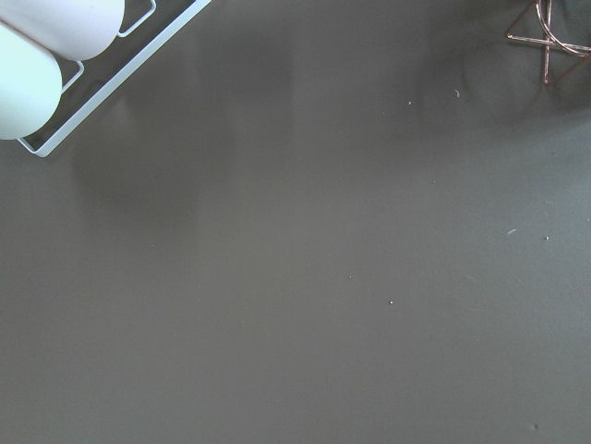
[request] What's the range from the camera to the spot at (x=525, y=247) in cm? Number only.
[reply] 38.6
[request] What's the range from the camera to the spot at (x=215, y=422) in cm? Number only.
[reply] 36.2
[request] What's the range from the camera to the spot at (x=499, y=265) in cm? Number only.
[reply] 38.3
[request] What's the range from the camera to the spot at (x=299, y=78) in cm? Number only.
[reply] 40.0
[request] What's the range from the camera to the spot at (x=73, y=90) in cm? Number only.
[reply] 39.2
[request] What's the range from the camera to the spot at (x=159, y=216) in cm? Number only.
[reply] 38.2
